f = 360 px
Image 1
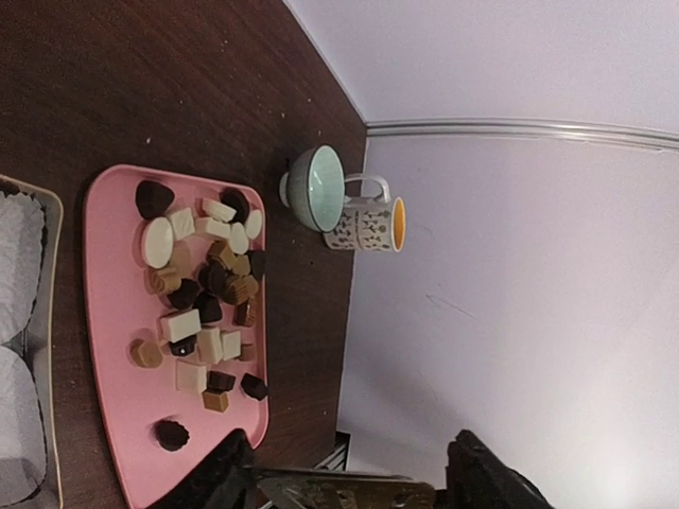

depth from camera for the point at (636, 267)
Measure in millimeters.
It's about 587 millimeters away.
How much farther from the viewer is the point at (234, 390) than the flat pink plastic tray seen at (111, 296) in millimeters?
Estimated 145 millimeters.
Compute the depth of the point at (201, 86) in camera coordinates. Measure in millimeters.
Roughly 294 millimeters.
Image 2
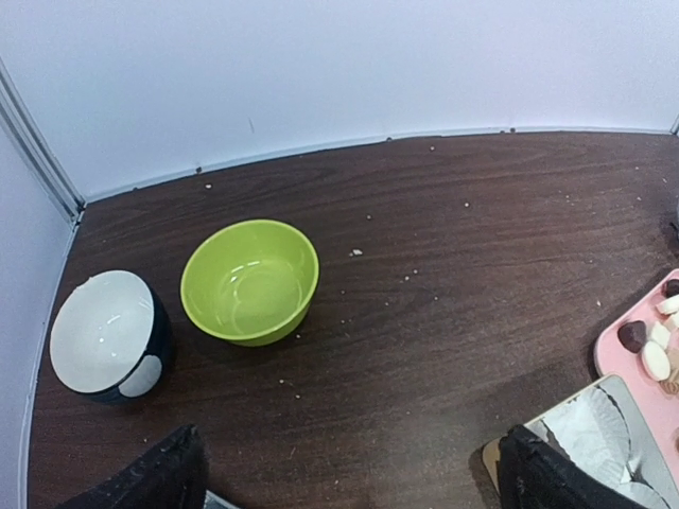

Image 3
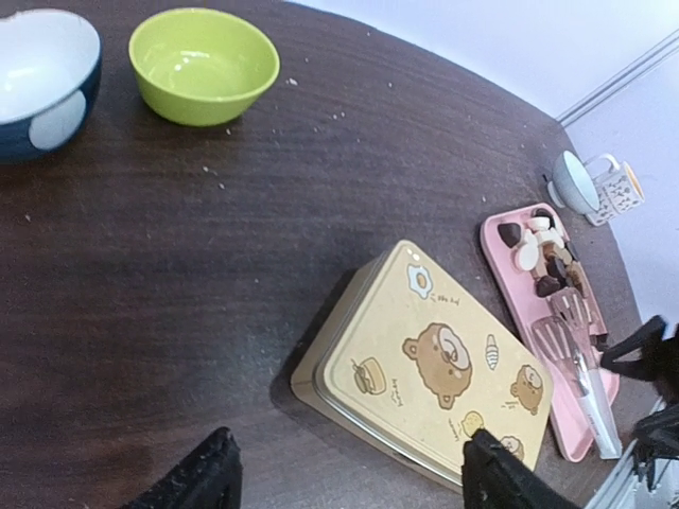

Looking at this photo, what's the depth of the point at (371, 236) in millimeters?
I'd say 290 millimeters.
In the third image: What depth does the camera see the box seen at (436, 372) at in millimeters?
About 207 millimeters.
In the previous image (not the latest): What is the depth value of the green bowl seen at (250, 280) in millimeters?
Around 317 millimeters.
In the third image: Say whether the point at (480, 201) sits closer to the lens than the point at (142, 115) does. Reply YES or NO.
NO.
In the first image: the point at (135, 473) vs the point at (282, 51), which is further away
the point at (282, 51)
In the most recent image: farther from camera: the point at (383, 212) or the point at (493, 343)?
Probably the point at (383, 212).
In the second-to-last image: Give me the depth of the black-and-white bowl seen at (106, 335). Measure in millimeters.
Looks like 267 millimeters.
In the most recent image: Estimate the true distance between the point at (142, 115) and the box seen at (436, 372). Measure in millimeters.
Just about 276 millimeters.
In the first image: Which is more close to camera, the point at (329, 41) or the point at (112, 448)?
The point at (112, 448), I think.
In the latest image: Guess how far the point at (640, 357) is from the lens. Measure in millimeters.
The point at (640, 357) sits about 250 millimeters away.
